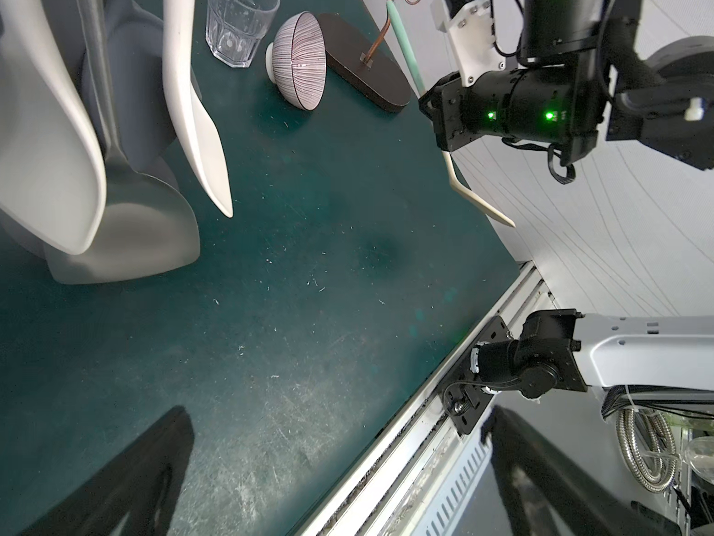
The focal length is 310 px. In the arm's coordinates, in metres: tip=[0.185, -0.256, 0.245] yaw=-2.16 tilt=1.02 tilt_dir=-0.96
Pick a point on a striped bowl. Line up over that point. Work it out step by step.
Striped bowl: at (294, 53)
Where the gripper would land: (210, 416)
Offset right in the picture ≈ 0.023 m
Offset up in the picture ≈ 0.387 m
Picture right, in the arm's axes = (cos(yaw), sin(yaw)) = (cos(-2.16), sin(-2.16)) = (-0.556, -0.831)
Picture up, in the arm's axes = (-sin(yaw), cos(yaw)) = (0.831, -0.556)
Move = offset right × picture right + offset up × picture up = 0.023 × (-0.556, -0.831) + 0.387 × (0.831, -0.556) = (0.309, -0.234) m
Goal = tip + move = (0.185, -0.256) + (0.309, -0.234) = (0.494, -0.490) m
Distance to move = √(0.309² + (-0.234)²) = 0.388 m
Lined up before moving (within 0.02 m)? 0.388 ≥ 0.02, so no
